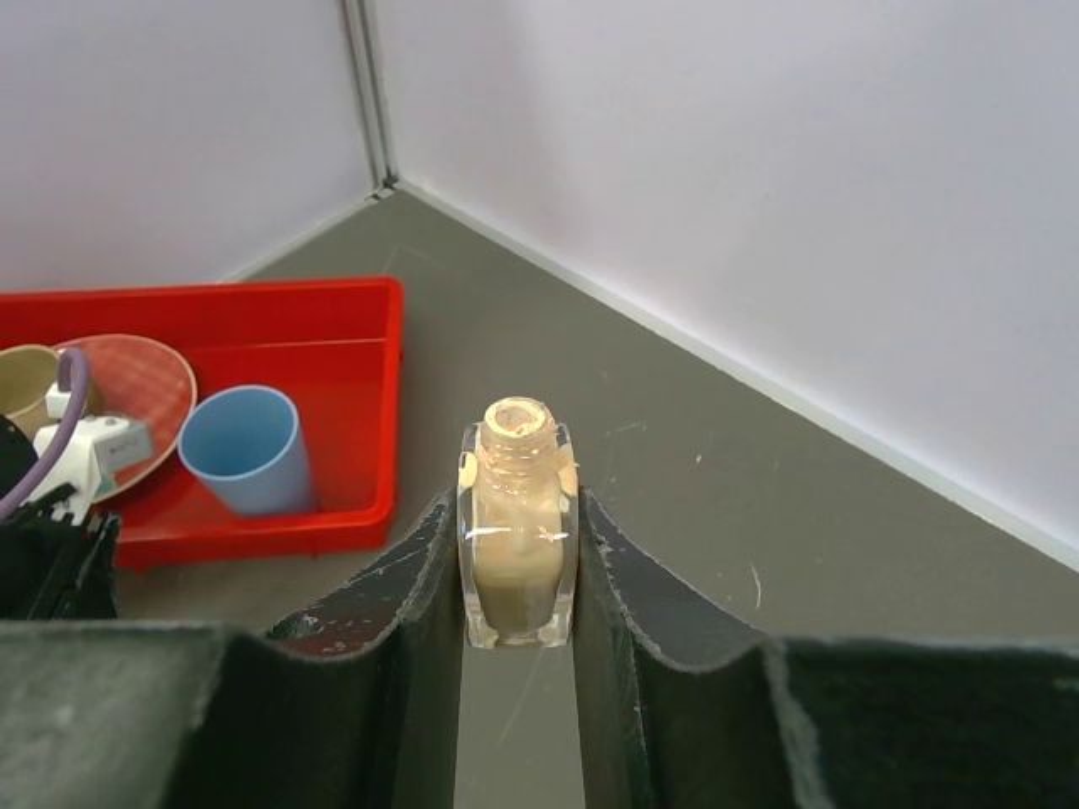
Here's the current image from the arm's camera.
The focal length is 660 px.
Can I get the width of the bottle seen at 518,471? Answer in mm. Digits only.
20
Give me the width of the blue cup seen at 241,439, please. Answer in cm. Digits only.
8.5
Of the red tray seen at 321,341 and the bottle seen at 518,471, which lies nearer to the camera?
bottle
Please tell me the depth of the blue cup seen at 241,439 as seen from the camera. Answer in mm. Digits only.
540
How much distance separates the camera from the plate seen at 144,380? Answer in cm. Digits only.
66.9
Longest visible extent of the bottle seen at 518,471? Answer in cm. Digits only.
4.5
